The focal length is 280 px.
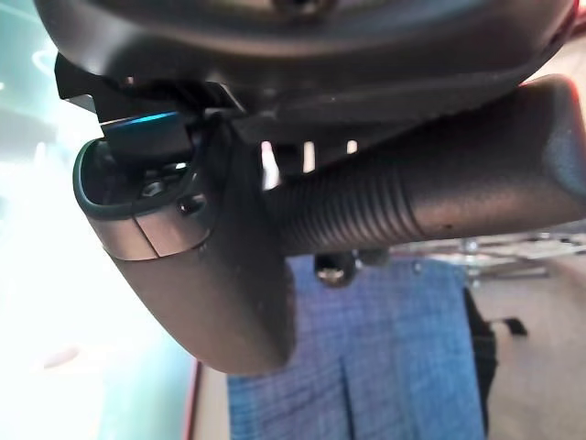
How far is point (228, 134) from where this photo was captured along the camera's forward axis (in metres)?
0.063

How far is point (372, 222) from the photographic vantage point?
68 mm

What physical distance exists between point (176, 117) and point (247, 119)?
15 mm

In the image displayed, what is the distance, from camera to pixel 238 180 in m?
0.065

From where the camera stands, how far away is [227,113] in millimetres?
60

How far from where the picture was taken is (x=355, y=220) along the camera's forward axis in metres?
0.069

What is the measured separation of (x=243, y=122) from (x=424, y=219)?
0.047m

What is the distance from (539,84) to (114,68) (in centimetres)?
7.6

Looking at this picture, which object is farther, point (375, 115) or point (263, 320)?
point (263, 320)

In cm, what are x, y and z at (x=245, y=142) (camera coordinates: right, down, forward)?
(-1.2, -2.2, 6.9)

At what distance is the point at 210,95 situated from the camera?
0.056m

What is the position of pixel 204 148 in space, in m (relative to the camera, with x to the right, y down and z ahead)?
(-0.018, -0.016, 0.057)

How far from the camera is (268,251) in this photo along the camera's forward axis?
0.075 m

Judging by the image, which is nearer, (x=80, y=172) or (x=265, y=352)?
(x=80, y=172)

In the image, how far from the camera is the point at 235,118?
62 millimetres

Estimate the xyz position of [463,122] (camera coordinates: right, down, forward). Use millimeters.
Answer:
(35, -22, 57)

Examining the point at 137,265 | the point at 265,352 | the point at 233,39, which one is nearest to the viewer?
the point at 233,39

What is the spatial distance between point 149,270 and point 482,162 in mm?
75

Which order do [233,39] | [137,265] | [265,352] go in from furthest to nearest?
1. [265,352]
2. [137,265]
3. [233,39]

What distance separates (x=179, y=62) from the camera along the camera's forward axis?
1.72 inches

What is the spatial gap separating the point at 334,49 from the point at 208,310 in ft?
0.209

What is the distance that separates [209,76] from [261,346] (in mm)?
73
